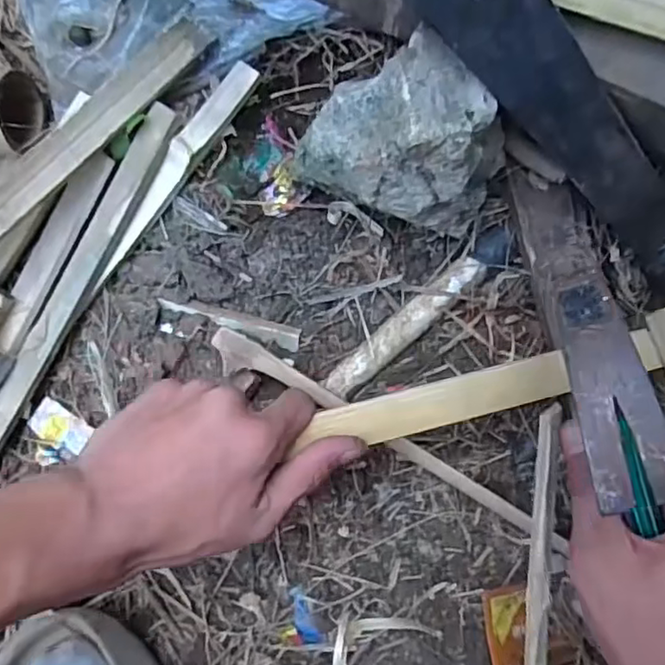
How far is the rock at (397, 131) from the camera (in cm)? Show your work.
Edges: (428, 27), (343, 197)
Physical span ≈ 10.3 cm
Span in the image = √((428 − 343)² + (197 − 27)²) = 190 px
Focal length ≈ 610 px
Depth = focal length × physical span ÷ span in the image = 610 × 10.3 ÷ 190 = 33.1 cm
